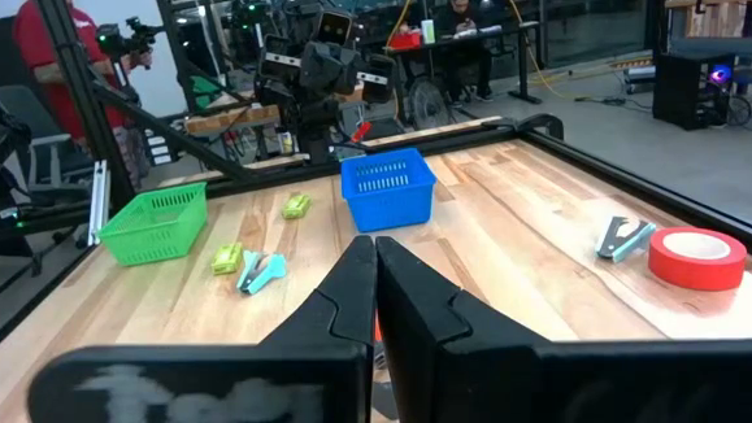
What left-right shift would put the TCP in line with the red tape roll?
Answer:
The TCP must translate sideways to align with the red tape roll, by 11.2 inches to the right.
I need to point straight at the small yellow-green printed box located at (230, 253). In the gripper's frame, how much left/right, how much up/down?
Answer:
To line the gripper up with the small yellow-green printed box located at (230, 253) in its own frame, it should move 5.8 inches to the left and 7.9 inches down.
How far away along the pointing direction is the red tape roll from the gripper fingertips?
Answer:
Along the tool axis, the red tape roll sits beyond the tool tip by 8.2 inches.
